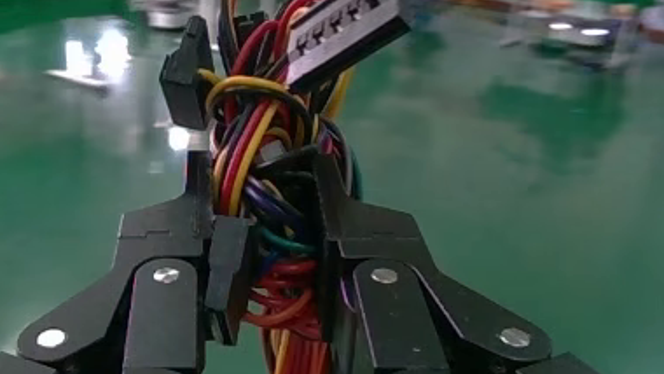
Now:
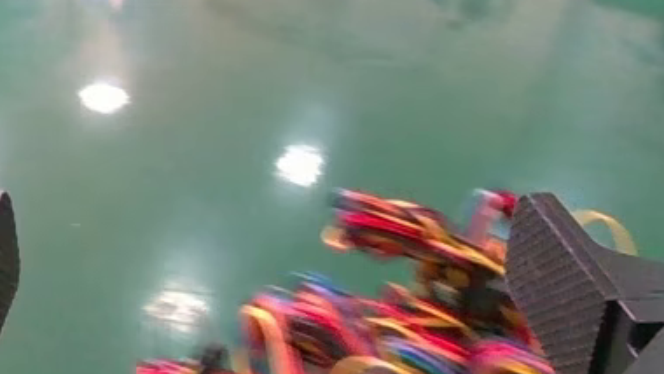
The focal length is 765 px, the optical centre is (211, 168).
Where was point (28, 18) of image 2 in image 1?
[119, 195]
